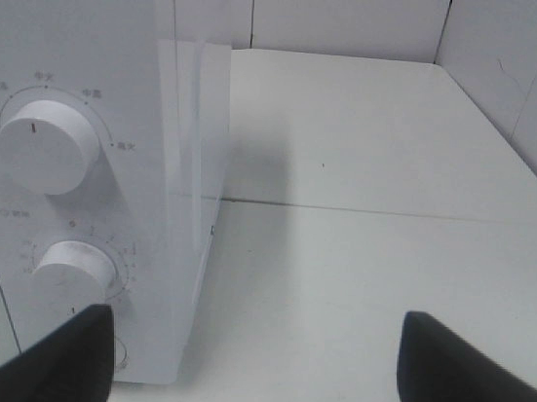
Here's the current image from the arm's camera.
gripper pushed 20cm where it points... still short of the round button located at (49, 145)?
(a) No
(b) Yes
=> a
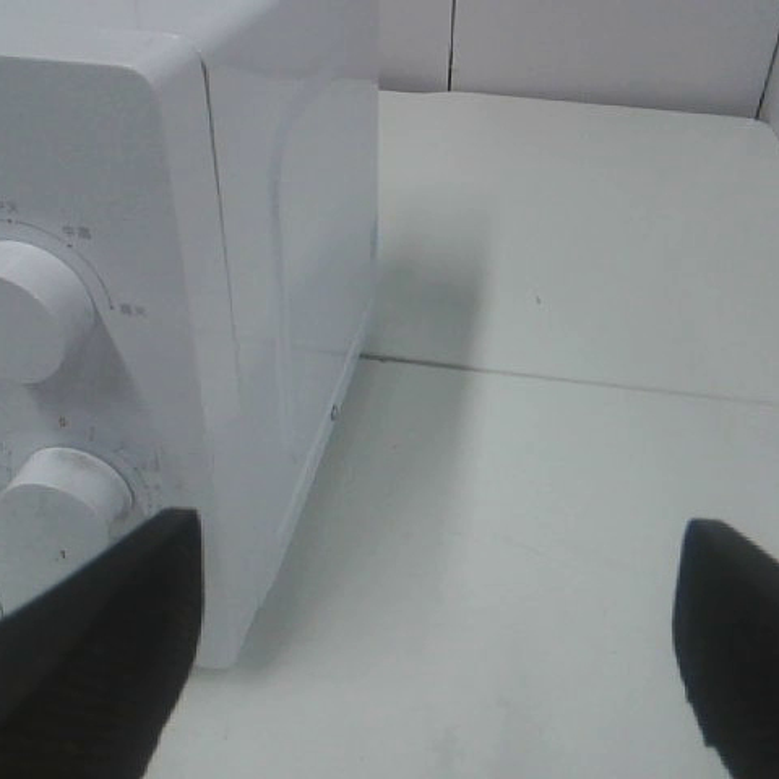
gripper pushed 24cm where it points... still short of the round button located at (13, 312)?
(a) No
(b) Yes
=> a
